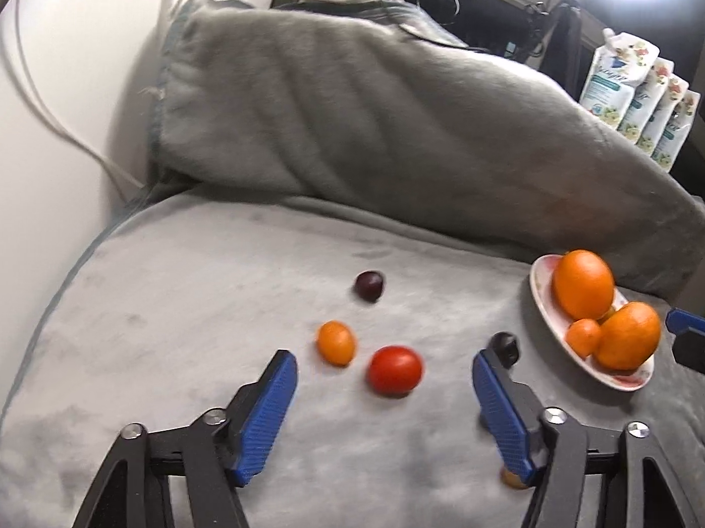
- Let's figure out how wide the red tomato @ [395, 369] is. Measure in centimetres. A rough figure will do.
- Approximately 3 cm.
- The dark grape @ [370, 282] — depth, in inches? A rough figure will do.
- Roughly 9 in from the viewpoint.
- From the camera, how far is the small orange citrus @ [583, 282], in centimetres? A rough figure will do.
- Estimated at 26 cm.
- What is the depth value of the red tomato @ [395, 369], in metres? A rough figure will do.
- About 0.17 m.
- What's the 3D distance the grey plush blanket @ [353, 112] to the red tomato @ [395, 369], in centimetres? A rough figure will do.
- It's about 21 cm.
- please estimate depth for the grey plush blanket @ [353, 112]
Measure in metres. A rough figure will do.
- Roughly 0.24 m from the viewpoint.
